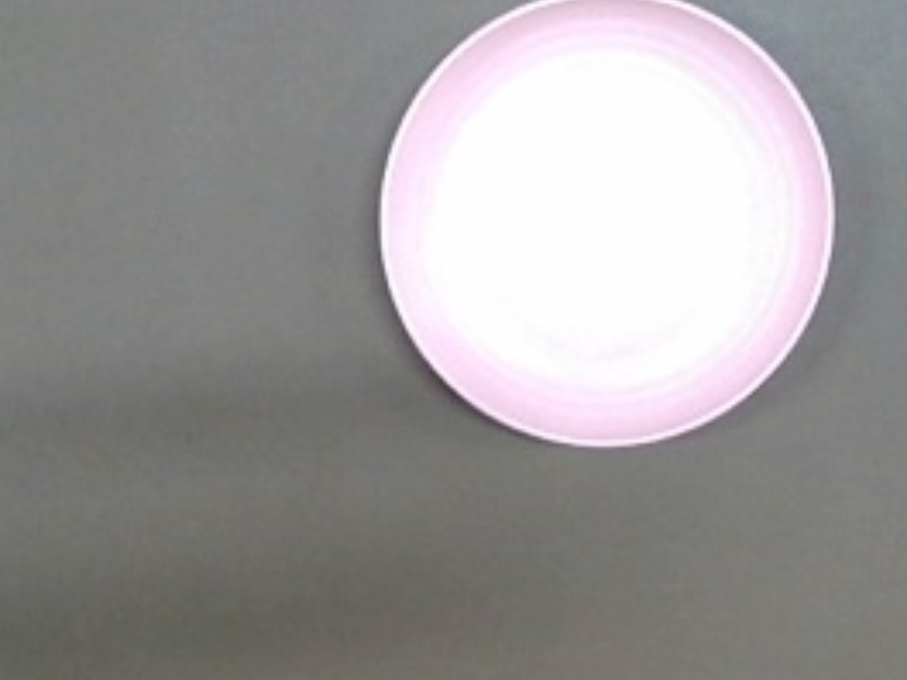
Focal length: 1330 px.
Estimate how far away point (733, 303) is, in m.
0.59
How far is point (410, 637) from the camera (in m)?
0.63
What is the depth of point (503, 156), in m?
0.58
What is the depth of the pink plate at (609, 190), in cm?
57.6
